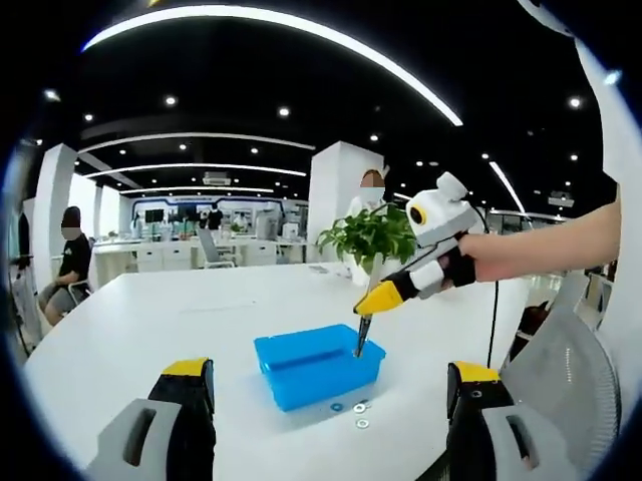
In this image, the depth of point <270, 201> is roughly 484 centimeters.
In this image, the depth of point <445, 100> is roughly 151 centimeters.
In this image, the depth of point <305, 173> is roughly 469 centimeters.
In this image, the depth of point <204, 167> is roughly 395 centimeters.
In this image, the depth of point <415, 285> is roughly 21 centimeters.
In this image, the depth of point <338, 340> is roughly 37 centimeters.
